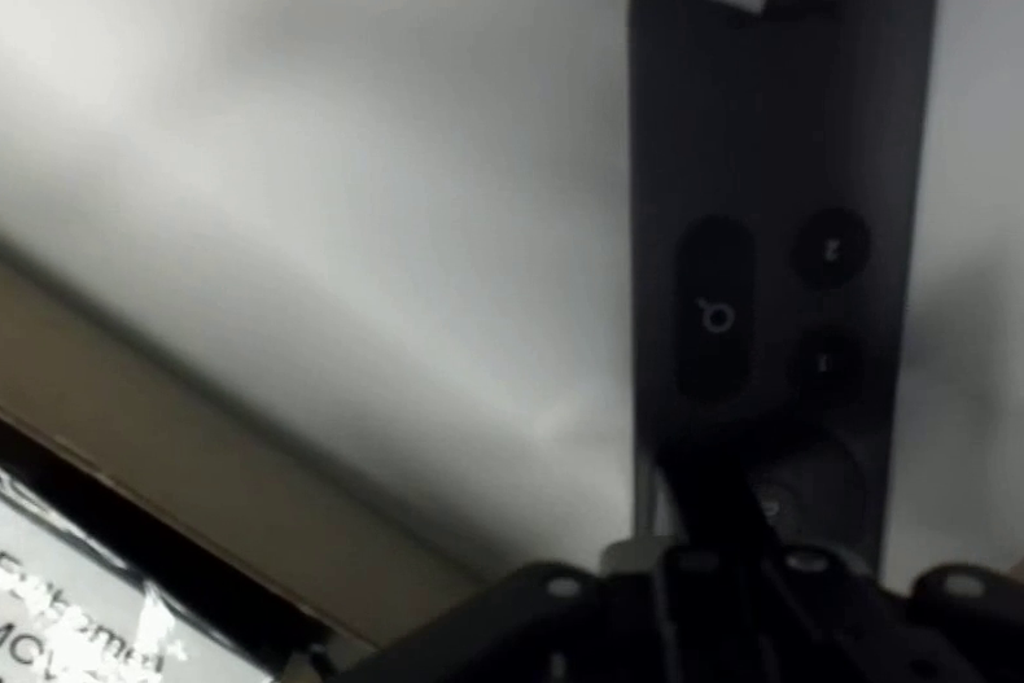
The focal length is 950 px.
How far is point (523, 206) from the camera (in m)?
0.158
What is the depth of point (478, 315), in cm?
16.5
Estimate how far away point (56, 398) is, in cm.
13.7
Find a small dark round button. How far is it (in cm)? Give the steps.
Position in the image: (831, 244)
Endpoints: (831, 209), (831, 288)
Apparent size = 288 − 209 = 79 px
Physical size ≈ 1.3 cm
Depth = focal length × physical size / apparent size = 950 × 1.3 / 79 = 15.6 cm
